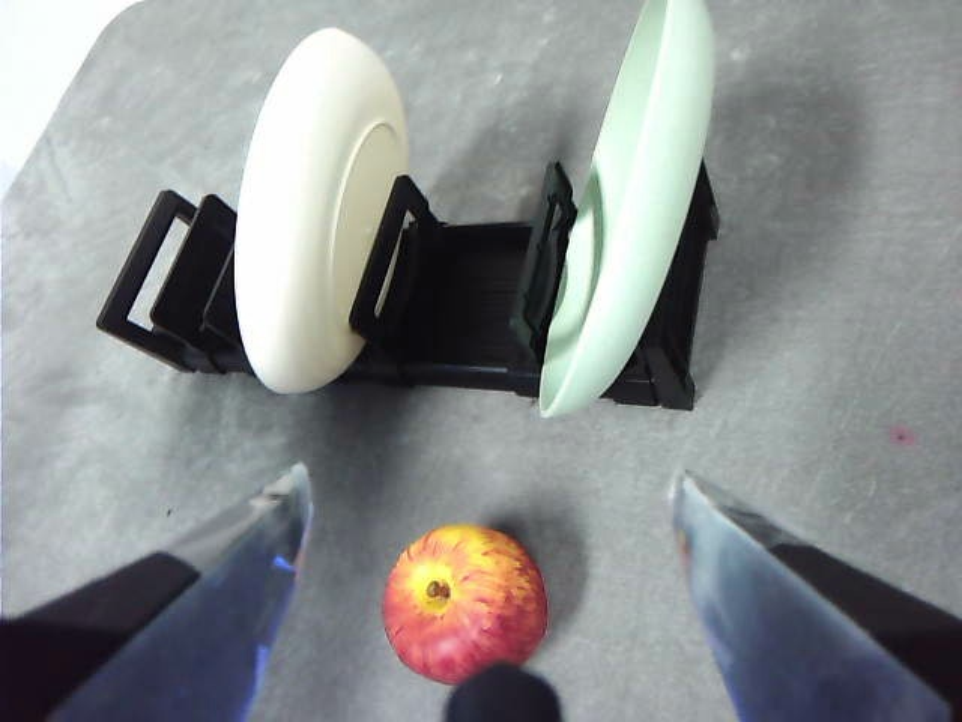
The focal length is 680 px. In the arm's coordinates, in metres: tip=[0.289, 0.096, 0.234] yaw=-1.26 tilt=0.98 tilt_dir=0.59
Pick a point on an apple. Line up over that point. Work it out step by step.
Apple: pixel (466, 600)
Where the gripper would land: (677, 657)
Error right in the image ≈ -0.077 m
Error up in the image ≈ 0.017 m
Image right, in the arm's axes = (cos(yaw), sin(yaw)) = (cos(-1.26), sin(-1.26)) = (0.306, -0.952)
Image up, in the arm's axes = (-sin(yaw), cos(yaw)) = (0.952, 0.306)
Move = error right · image right + error up · image up = -0.077 · (0.306, -0.952) + 0.017 · (0.952, 0.306) = (-0.007, 0.079) m
Target = tip + move = (0.289, 0.096) + (-0.007, 0.079) = (0.282, 0.175) m
Distance to move = √((-0.007)² + 0.079²) = 0.079 m
Lined up to begin with (within 0.02 m)? 0.079 ≥ 0.02, so no
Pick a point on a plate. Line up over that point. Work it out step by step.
Plate: pixel (328, 143)
Where the gripper would land: (677, 657)
Error right in the image ≈ -0.100 m
Error up in the image ≈ 0.194 m
Image right, in the arm's axes = (cos(yaw), sin(yaw)) = (cos(-1.26), sin(-1.26)) = (0.306, -0.952)
Image up, in the arm's axes = (-sin(yaw), cos(yaw)) = (0.952, 0.306)
Move = error right · image right + error up · image up = -0.100 · (0.306, -0.952) + 0.194 · (0.952, 0.306) = (0.154, 0.155) m
Target = tip + move = (0.289, 0.096) + (0.154, 0.155) = (0.443, 0.251) m
Distance to move = √(0.154² + 0.155²) = 0.218 m
Lined up to begin with (within 0.02 m)? 0.218 ≥ 0.02, so no
